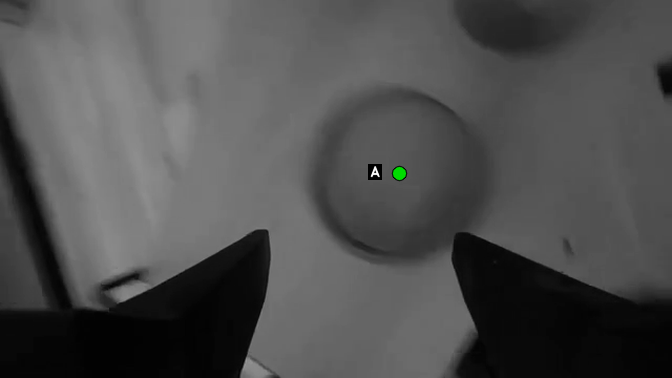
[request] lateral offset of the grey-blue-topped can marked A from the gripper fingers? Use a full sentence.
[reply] Lining my fingers up with the grey-blue-topped can marked A takes a sideways move of 0.9 inches to the right.
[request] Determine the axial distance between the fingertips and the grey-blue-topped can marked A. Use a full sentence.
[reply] Ignoring sideways offset, the grey-blue-topped can marked A is ahead of the fingertips along the tool axis by 3.0 inches.
